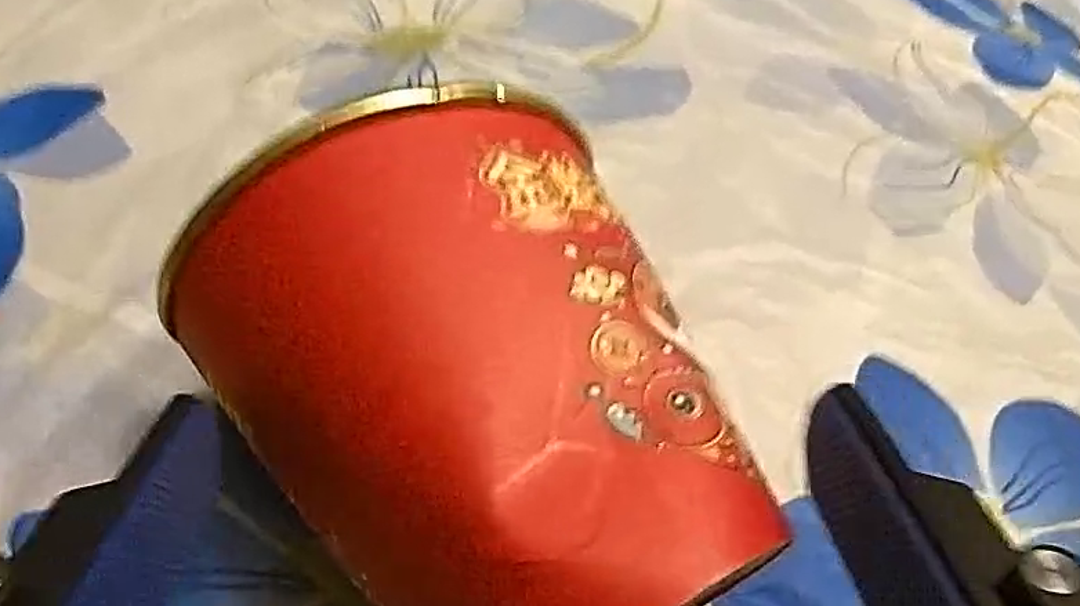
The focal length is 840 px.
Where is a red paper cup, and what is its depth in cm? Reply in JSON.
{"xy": [441, 395], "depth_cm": 10.2}
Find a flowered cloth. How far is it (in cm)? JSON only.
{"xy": [800, 163], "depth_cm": 22.8}
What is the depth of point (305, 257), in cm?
11.2
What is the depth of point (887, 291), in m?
0.20
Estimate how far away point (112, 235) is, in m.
0.18
